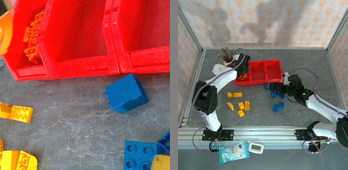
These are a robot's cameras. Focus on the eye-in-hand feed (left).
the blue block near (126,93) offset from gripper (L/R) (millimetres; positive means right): 74
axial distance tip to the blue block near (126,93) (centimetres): 12.2
